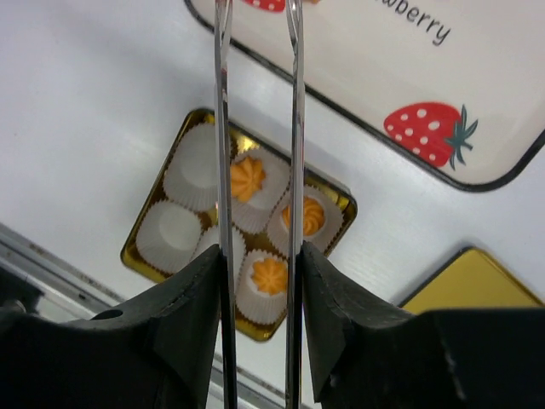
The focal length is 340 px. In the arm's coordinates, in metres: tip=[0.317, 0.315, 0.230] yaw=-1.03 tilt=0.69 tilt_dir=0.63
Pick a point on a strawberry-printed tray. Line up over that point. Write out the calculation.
Strawberry-printed tray: pixel (439, 78)
Going straight down, the gripper lands at: (283, 191)
Error right in the image ≈ 0.142 m
Error up in the image ≈ 0.102 m
Image right, in the arm's axes = (cos(yaw), sin(yaw)) = (cos(-1.03), sin(-1.03)) = (0.515, -0.857)
Image up, in the arm's axes = (-sin(yaw), cos(yaw)) = (0.857, 0.515)
Move = error right × image right + error up × image up = 0.142 × (0.515, -0.857) + 0.102 × (0.857, 0.515) = (0.161, -0.069) m
Target = tip + move = (0.317, 0.315) + (0.161, -0.069) = (0.478, 0.246) m
Distance to move = √(0.161² + (-0.069)²) = 0.175 m
Lined up already (within 0.02 m)? 0.175 ≥ 0.02, so no
